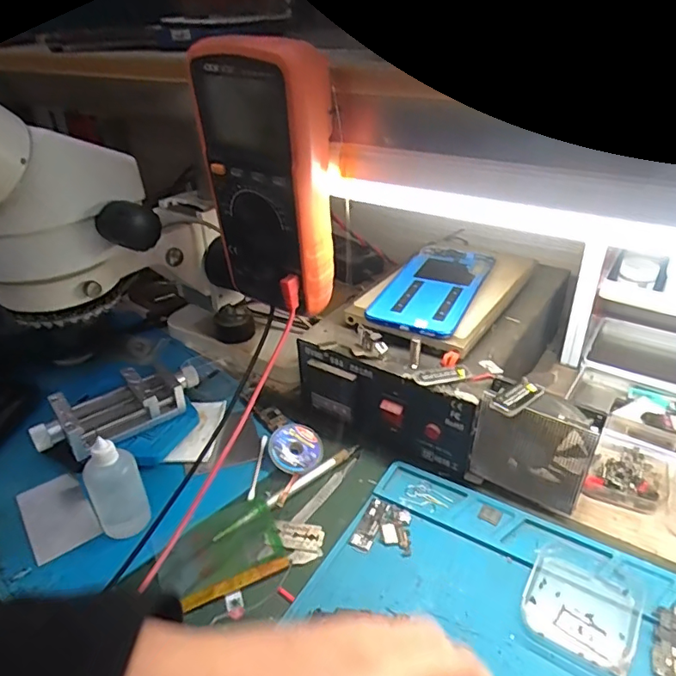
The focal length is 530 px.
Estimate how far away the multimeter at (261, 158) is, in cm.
35.9
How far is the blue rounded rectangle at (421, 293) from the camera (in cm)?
48.8
